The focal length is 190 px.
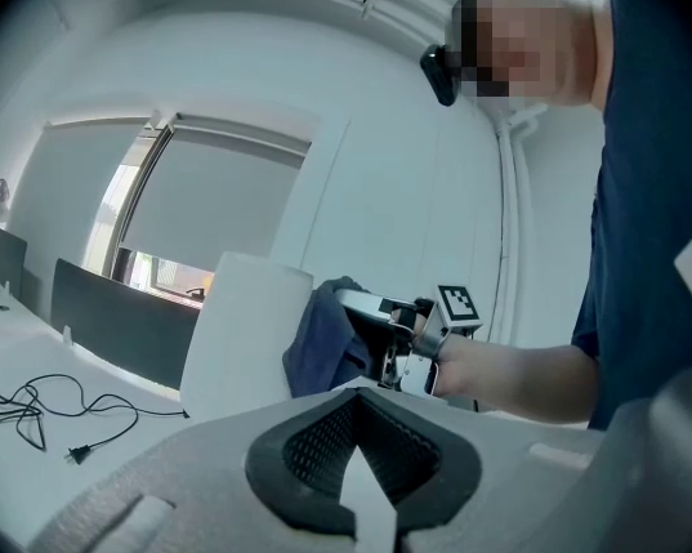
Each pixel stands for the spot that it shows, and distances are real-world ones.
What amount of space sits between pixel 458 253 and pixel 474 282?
0.591 ft

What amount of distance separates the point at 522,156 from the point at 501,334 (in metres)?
1.43

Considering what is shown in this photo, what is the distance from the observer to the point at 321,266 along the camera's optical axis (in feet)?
2.10

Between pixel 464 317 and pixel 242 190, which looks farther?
pixel 242 190

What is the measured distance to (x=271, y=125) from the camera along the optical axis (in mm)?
745

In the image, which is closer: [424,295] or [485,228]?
[424,295]

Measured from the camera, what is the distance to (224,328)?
0.18 metres

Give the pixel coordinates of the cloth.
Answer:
(321, 343)

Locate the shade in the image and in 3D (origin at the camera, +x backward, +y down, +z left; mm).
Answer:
(241, 340), at (-174, 62, 103)

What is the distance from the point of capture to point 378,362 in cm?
23.8

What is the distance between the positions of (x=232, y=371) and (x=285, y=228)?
502mm

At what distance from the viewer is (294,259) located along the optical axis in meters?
0.60

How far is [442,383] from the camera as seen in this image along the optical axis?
0.19 metres

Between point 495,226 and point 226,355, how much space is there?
51.43 inches

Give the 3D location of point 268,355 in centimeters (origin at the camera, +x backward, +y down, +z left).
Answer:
(-17.8, 7.7, 7.8)

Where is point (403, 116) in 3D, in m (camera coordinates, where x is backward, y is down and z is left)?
(-0.810, -0.811, -0.273)

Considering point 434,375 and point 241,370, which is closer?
point 241,370

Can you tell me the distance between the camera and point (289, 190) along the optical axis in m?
0.83

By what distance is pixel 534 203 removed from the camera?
0.98 meters
